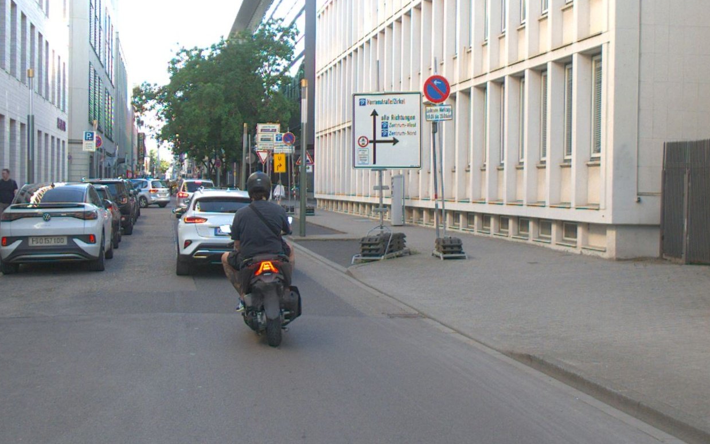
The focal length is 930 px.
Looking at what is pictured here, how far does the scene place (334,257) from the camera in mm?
20973

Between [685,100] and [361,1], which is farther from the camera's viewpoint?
[361,1]

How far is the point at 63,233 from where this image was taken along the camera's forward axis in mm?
16107

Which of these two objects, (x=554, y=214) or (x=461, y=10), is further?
(x=461, y=10)

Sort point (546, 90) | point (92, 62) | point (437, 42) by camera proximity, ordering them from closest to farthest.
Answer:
point (546, 90) → point (437, 42) → point (92, 62)

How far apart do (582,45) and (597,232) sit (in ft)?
11.7

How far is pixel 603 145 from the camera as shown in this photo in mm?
17814

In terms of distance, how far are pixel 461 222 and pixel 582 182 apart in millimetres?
7964

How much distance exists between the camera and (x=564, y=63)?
20.2 metres

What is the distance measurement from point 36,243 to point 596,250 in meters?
10.6

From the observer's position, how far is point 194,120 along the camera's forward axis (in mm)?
63506

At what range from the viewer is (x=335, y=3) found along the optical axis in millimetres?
46684

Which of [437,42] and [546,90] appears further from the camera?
[437,42]

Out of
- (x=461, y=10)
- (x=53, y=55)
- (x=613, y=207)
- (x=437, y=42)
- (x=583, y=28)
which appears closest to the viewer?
(x=613, y=207)

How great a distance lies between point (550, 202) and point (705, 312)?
9352 millimetres

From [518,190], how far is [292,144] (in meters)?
22.9

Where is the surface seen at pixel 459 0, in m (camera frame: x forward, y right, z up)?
(26.50, 2.98, 6.03)

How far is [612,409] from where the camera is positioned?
7.00 meters

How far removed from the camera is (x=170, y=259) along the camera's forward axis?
19.6 meters

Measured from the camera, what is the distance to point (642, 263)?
1668 centimetres

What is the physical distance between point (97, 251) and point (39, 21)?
1034 inches

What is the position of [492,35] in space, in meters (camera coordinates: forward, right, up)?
(23.96, 3.56, 4.58)

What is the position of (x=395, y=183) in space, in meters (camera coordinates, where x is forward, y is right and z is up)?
(31.45, 1.37, 1.25)
